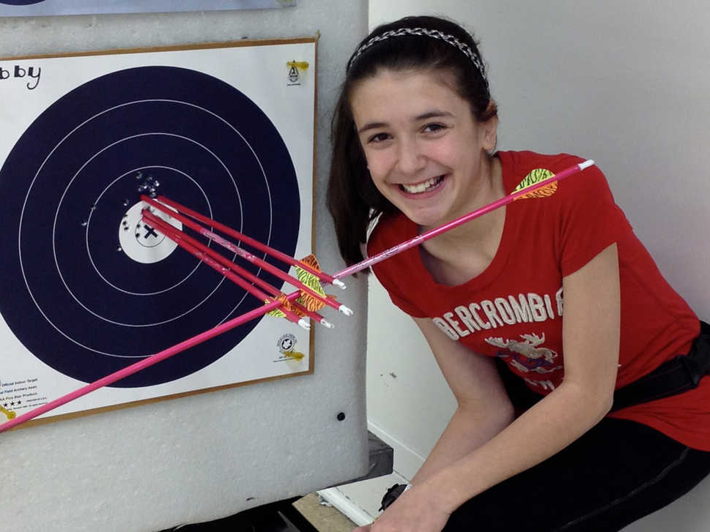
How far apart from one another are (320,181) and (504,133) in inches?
19.7

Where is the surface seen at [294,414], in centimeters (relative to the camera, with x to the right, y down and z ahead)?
(-8, 20, 136)

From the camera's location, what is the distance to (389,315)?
207 cm

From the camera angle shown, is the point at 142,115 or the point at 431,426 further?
the point at 431,426

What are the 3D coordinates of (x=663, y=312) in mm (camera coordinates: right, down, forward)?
(399, 60, 1300)

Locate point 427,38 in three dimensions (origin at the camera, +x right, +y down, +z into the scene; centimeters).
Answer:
(8, -26, 115)

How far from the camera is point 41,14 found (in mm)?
1050

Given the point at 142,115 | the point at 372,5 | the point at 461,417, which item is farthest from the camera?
the point at 372,5

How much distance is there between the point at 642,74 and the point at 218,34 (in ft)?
1.98

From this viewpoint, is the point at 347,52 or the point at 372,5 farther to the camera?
the point at 372,5

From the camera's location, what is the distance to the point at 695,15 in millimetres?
1303

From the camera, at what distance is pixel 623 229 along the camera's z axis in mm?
1193

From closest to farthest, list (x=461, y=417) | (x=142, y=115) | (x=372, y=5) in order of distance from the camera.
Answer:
(x=142, y=115)
(x=461, y=417)
(x=372, y=5)

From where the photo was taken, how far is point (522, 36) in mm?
1608

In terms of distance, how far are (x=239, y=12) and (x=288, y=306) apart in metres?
0.42

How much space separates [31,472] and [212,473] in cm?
24

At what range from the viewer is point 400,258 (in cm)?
131

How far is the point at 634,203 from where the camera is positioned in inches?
57.2

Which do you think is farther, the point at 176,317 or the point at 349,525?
the point at 349,525

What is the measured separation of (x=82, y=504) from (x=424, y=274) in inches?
20.2

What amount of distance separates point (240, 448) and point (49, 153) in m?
0.47

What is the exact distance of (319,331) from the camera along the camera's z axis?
135 cm

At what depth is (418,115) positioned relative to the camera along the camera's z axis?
113 centimetres
